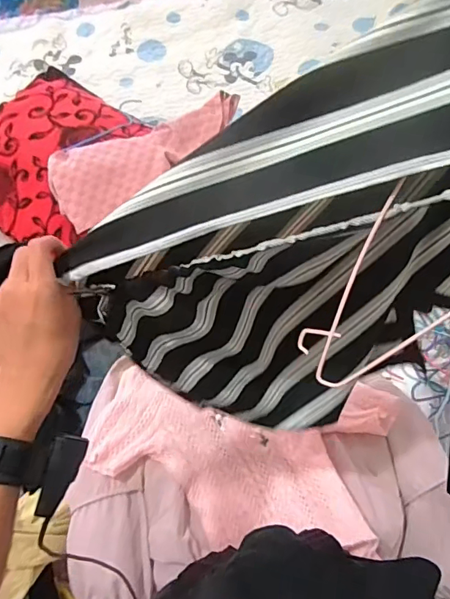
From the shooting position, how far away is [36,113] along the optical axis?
1.168 meters

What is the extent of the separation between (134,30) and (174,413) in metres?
1.156

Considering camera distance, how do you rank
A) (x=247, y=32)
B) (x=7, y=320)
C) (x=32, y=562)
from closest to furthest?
(x=7, y=320)
(x=32, y=562)
(x=247, y=32)

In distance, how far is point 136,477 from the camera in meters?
0.807

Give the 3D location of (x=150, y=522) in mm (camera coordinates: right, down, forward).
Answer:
(-123, 375, 790)

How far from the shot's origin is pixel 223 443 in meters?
0.858

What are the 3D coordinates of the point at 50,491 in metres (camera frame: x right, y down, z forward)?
(-0.151, 0.169, 0.423)

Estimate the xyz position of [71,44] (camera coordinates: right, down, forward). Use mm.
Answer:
(-430, -720, 1436)

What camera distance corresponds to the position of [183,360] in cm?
54.9

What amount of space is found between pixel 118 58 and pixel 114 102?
16.2cm

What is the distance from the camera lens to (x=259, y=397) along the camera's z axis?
24.21 inches

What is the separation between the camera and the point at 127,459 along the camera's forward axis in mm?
801

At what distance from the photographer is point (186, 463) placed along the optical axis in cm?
82.2

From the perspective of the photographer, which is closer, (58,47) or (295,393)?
(295,393)

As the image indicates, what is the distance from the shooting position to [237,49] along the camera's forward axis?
1.403 meters

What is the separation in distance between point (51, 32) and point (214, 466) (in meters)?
1.314

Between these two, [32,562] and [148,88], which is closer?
[32,562]

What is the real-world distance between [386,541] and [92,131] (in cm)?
103.7

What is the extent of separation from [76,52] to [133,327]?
1227 mm

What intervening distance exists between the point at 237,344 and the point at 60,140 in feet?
2.573

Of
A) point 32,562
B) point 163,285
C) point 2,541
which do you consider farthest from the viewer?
point 32,562

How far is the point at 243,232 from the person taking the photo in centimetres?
51.7

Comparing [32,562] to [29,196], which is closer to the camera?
[32,562]
